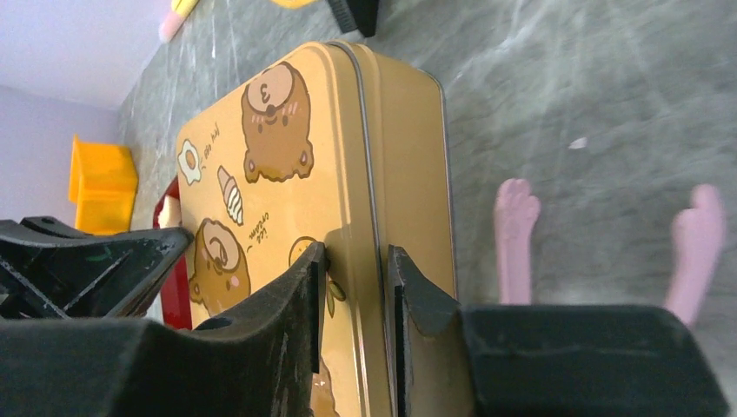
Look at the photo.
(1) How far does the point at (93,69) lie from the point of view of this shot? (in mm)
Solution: about 608 millimeters
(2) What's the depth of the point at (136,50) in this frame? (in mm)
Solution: about 557 millimeters
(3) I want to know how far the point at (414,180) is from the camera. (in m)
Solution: about 0.160 meters
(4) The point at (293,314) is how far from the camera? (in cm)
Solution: about 8.5 centimeters
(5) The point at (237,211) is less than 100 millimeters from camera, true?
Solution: no
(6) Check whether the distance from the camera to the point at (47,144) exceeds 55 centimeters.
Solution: yes
